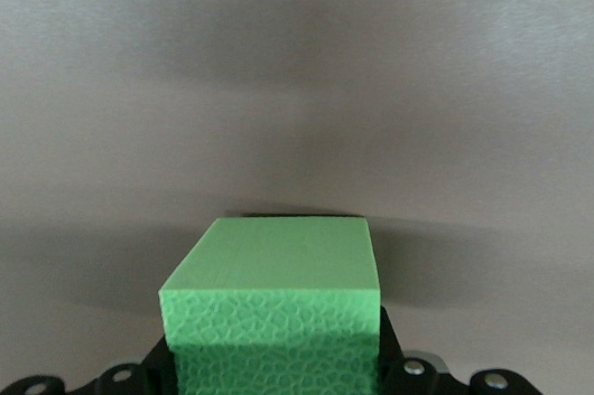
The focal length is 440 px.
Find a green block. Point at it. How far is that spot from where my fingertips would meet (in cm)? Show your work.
Where the fingertips would meet: at (284, 322), depth: about 16.4 cm
Green block: at (271, 302), depth: about 11.9 cm
Ahead = object depth - fingertip depth = 11.9 - 16.4 = -4.5 cm
Right of the fingertips: about -0.1 cm
Down from the fingertips: about -2.2 cm
Straight-line distance = sqrt(ahead^2 + right^2 + down^2) = sqrt((-4.5)^2 + (-0.1)^2 + (-2.2)^2) = 5.0 cm
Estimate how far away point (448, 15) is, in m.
0.15
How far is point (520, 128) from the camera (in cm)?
15.8
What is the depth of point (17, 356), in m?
0.24
